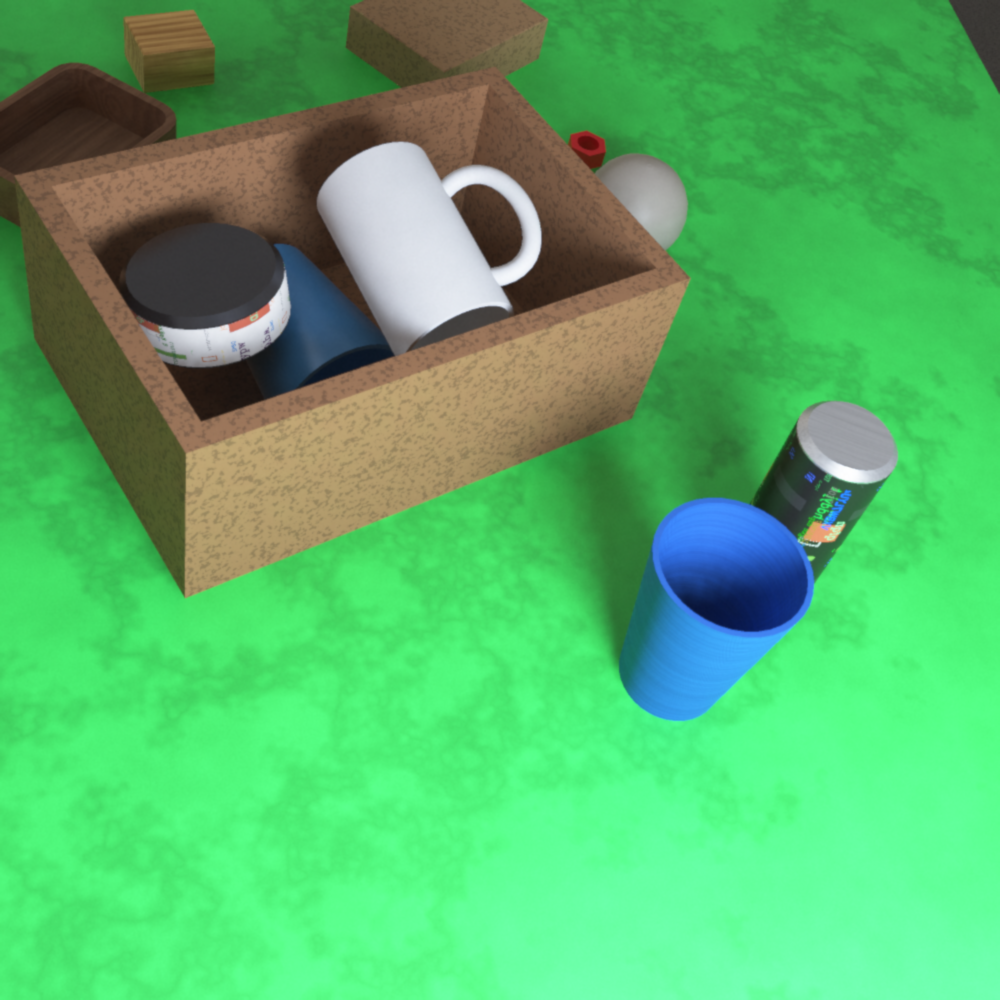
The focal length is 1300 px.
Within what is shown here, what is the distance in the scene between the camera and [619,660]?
2.300ft

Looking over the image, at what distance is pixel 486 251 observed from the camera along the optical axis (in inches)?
33.96

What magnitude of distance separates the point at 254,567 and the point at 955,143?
713 mm

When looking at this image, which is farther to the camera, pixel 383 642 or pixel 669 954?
pixel 383 642

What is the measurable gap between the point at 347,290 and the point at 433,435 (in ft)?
0.59

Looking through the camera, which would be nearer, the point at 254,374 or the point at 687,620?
the point at 687,620

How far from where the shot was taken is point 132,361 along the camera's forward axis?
608mm

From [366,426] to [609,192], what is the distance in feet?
0.71

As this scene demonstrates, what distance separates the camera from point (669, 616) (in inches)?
24.16

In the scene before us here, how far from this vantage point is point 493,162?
0.82 metres

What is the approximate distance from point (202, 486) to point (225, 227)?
16.6 centimetres

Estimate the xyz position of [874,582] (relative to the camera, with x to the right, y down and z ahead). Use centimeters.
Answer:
(22.2, 4.9, 77.2)

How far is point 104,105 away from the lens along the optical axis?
87.6 centimetres

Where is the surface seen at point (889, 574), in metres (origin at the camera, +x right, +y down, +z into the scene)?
(0.232, 0.044, 0.778)

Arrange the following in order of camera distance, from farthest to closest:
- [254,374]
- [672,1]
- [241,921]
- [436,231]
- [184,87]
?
[672,1] → [184,87] → [254,374] → [436,231] → [241,921]

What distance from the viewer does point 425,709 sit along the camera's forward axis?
0.66 metres

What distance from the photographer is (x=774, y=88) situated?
1070 mm

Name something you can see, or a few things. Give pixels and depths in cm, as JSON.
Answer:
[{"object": "nut", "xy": [588, 148], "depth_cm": 96.8}, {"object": "cup", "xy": [724, 587], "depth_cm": 68.4}]
